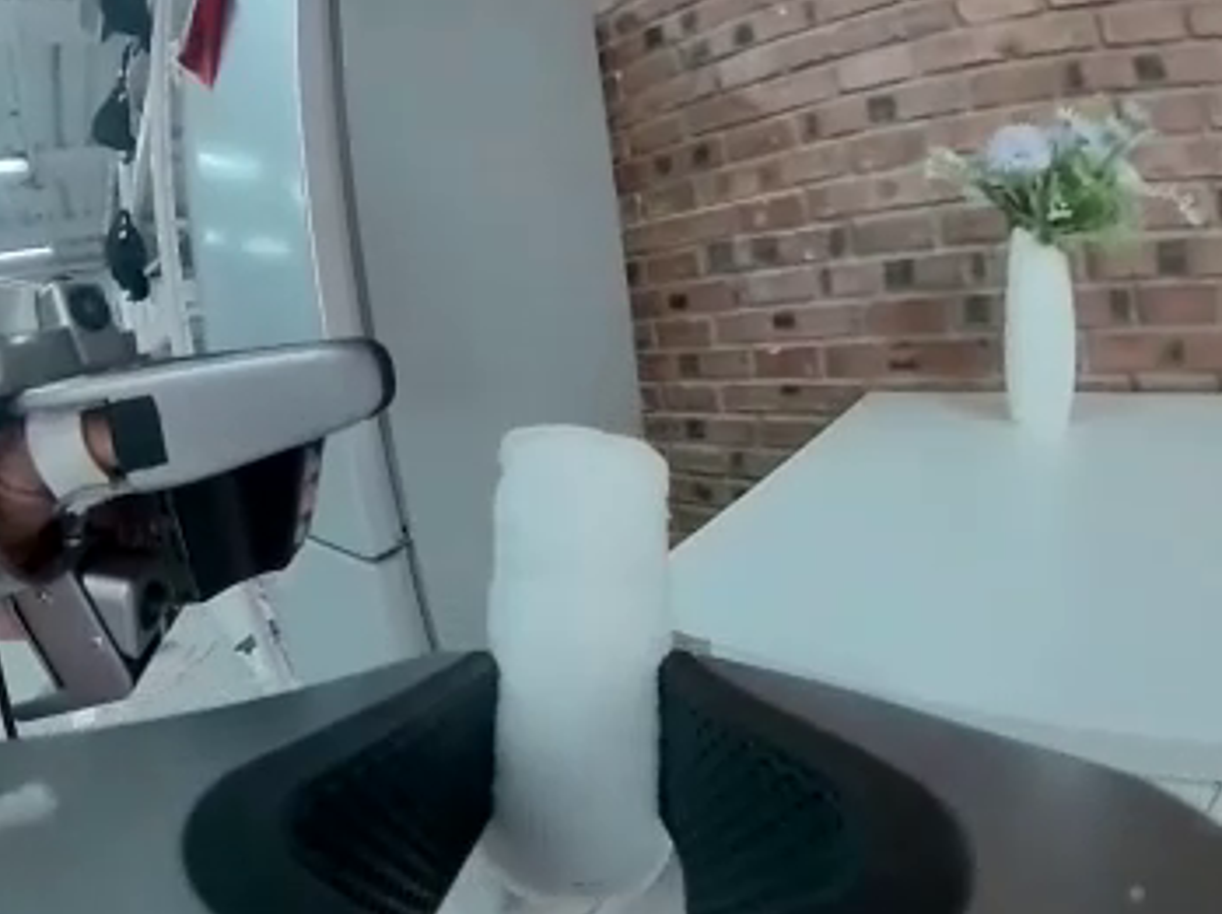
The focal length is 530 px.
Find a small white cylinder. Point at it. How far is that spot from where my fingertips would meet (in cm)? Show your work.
Where the fingertips would meet: at (549, 656), depth: about 10.7 cm
Small white cylinder: at (579, 509), depth: about 10.1 cm
Ahead = object depth - fingertip depth = 10.1 - 10.7 = -0.6 cm
Right of the fingertips: about 0.7 cm
Down from the fingertips: about -3.3 cm
Distance = sqrt(ahead^2 + right^2 + down^2) = sqrt((-0.6)^2 + 0.7^2 + (-3.3)^2) = 3.4 cm
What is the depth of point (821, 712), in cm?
6.7
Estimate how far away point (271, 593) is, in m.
0.80
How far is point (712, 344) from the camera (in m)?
0.88
